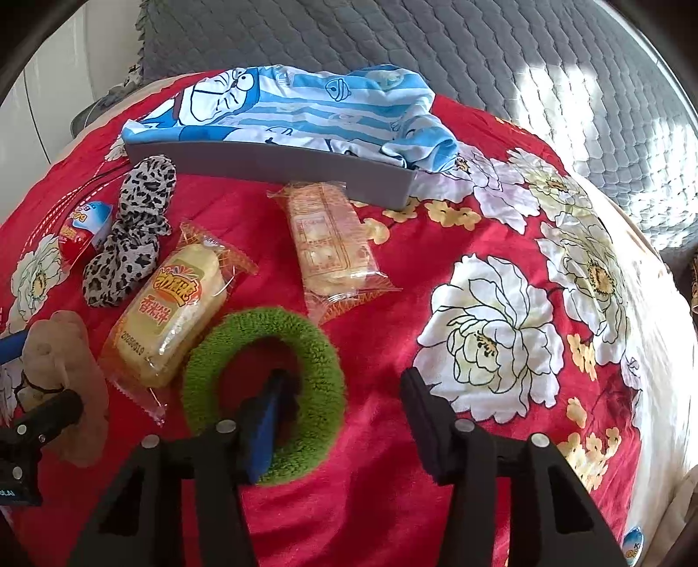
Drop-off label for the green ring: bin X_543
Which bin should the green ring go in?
Bin X_543

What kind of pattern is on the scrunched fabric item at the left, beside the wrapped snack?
It has a black and pale leopard-spot pattern.

Can you see whether the grey tray seen at (279, 168) or the point at (345, 240) is farther from the camera? Reply in plain English.
The grey tray seen at (279, 168), it's more distant.

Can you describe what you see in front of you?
I see a bed-like surface covered with a red floral cloth, with a grey quilted surface behind it. A grey box holding blue and white cloth sits toward the back, and in front of it are two wrapped snacks, a fuzzy green ring and some scrunched fabric items. Dark gripper parts show along the bottom and left edges.

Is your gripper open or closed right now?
My gripper is open, with a wide gap between its dark fingers.

Could you check if the point at (223, 145) is closer to the camera than 10 cm? (yes/no)
No

